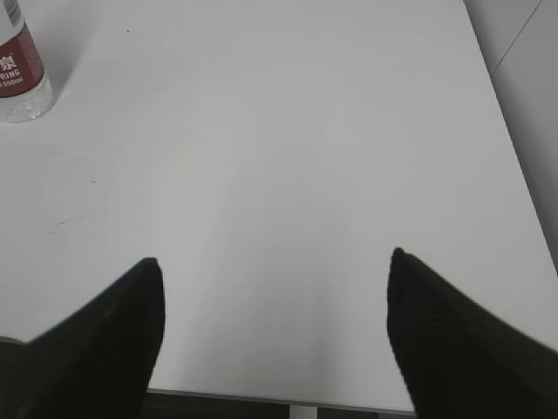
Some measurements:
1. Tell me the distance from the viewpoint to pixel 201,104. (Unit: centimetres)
46.3
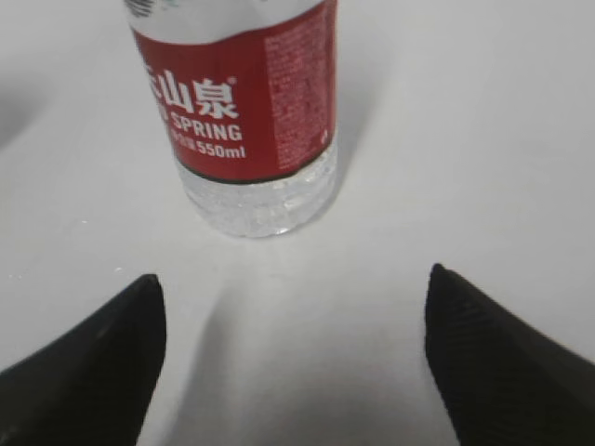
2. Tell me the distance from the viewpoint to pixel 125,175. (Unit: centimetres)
21.5
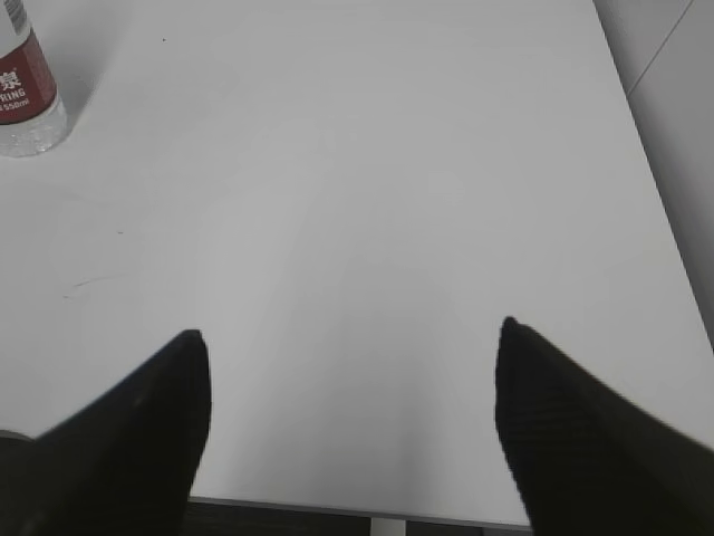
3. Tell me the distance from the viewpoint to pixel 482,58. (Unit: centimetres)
56.1
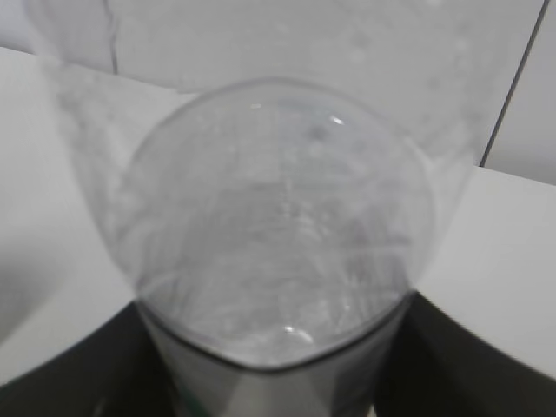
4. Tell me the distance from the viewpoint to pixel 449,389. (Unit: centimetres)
6.2
